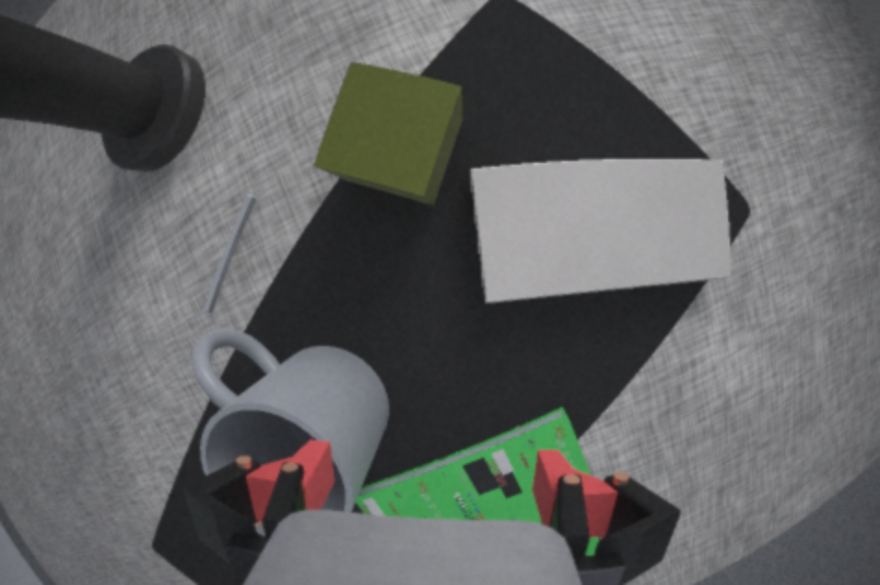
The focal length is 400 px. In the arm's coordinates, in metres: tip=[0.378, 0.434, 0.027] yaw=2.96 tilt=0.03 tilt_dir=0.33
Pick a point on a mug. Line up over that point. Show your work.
Mug: pixel (302, 395)
Where the gripper would land: (447, 366)
Error right in the picture ≈ -0.059 m
Error up in the picture ≈ 0.006 m, ignoring height (the point only appears below the landing spot because of the viewpoint)
Picture right, in the arm's axes = (cos(yaw), sin(yaw)) = (cos(2.96), sin(2.96)) = (-0.984, 0.181)
Picture up, in the arm's axes = (-sin(yaw), cos(yaw)) = (-0.181, -0.984)
Move = error right × picture right + error up × picture up = -0.059 × (-0.984, 0.181) + 0.006 × (-0.181, -0.984) = (0.057, -0.017) m
Goal = tip + move = (0.378, 0.434) + (0.057, -0.017) = (0.435, 0.417) m
Length of the move = √(0.057² + (-0.017)²) = 0.059 m
Already lined up (within 0.02 m)? 0.059 ≥ 0.02, so no
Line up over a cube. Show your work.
Cube: pixel (391, 132)
Where the gripper would land: (447, 366)
Error right in the picture ≈ -0.024 m
Error up in the picture ≈ 0.119 m
Picture right, in the arm's axes = (cos(yaw), sin(yaw)) = (cos(2.96), sin(2.96)) = (-0.984, 0.181)
Picture up, in the arm's axes = (-sin(yaw), cos(yaw)) = (-0.181, -0.984)
Move = error right × picture right + error up × picture up = -0.024 × (-0.984, 0.181) + 0.119 × (-0.181, -0.984) = (0.002, -0.121) m
Goal = tip + move = (0.378, 0.434) + (0.002, -0.121) = (0.380, 0.313) m
Length of the move = √(0.002² + (-0.121)²) = 0.121 m
Already lined up (within 0.02 m)? 0.121 ≥ 0.02, so no
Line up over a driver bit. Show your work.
Driver bit: pixel (228, 252)
Where the gripper would land: (447, 366)
Error right in the picture ≈ -0.133 m
Error up in the picture ≈ 0.066 m
Picture right, in the arm's axes = (cos(yaw), sin(yaw)) = (cos(2.96), sin(2.96)) = (-0.984, 0.181)
Picture up, in the arm's axes = (-sin(yaw), cos(yaw)) = (-0.181, -0.984)
Move = error right × picture right + error up × picture up = -0.133 × (-0.984, 0.181) + 0.066 × (-0.181, -0.984) = (0.119, -0.089) m
Goal = tip + move = (0.378, 0.434) + (0.119, -0.089) = (0.497, 0.345) m
Length of the move = √(0.119² + (-0.089)²) = 0.149 m
Already lined up (within 0.02 m)? 0.149 ≥ 0.02, so no
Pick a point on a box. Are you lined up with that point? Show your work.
Box: pixel (599, 224)
Where the gripper would land: (447, 366)
Error right in the picture ≈ 0.076 m
Error up in the picture ≈ 0.084 m
Picture right, in the arm's axes = (cos(yaw), sin(yaw)) = (cos(2.96), sin(2.96)) = (-0.984, 0.181)
Picture up, in the arm's axes = (-sin(yaw), cos(yaw)) = (-0.181, -0.984)
Move = error right × picture right + error up × picture up = 0.076 × (-0.984, 0.181) + 0.084 × (-0.181, -0.984) = (-0.090, -0.069) m
Goal = tip + move = (0.378, 0.434) + (-0.090, -0.069) = (0.288, 0.365) m
Length of the move = √((-0.090)² + (-0.069)²) = 0.113 m
Lined up (within 0.02 m)? 0.113 ≥ 0.02, so no
